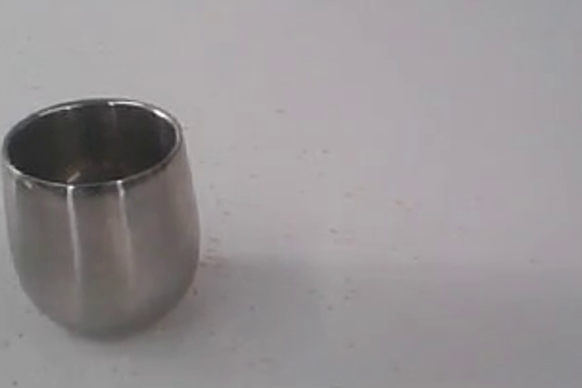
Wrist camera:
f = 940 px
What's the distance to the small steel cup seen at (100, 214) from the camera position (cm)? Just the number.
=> 35.0
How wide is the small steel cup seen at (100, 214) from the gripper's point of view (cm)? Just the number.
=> 7.5
